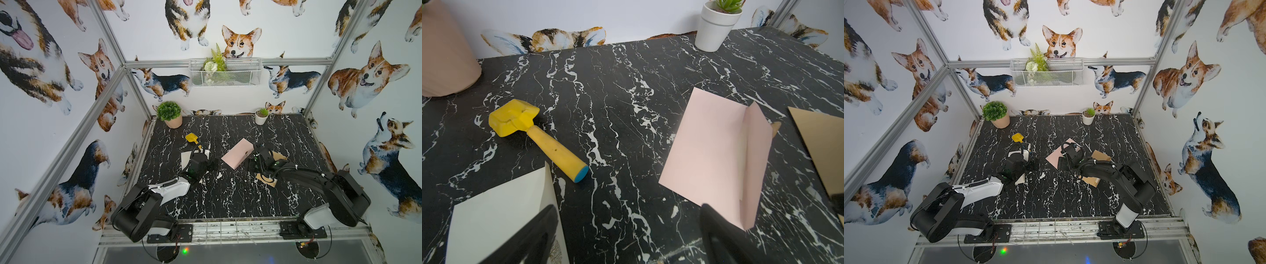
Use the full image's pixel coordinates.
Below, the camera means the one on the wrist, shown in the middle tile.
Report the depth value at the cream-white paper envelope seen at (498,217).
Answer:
roughly 17 cm
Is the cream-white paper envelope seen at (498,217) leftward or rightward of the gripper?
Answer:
left
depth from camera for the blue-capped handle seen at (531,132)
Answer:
roughly 21 cm
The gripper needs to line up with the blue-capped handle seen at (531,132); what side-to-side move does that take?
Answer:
left: 14 cm
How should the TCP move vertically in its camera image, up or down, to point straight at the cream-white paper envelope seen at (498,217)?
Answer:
down
